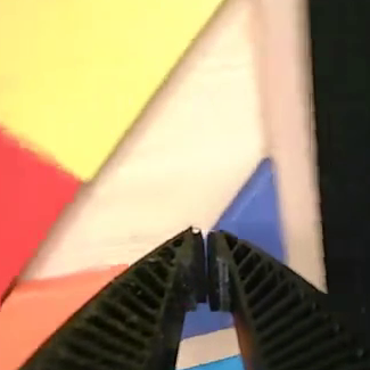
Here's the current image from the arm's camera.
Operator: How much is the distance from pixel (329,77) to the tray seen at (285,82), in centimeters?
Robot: Close to 1.3 cm.
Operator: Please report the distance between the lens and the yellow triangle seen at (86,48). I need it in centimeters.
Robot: Around 13.8 cm.
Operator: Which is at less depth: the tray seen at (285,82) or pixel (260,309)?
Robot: That's pixel (260,309).
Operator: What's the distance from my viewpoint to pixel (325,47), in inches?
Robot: I'd estimate 5.7 in.
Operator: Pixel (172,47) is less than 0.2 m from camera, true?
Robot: Yes
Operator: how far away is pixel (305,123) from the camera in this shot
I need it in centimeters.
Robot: Estimated at 14.9 cm.
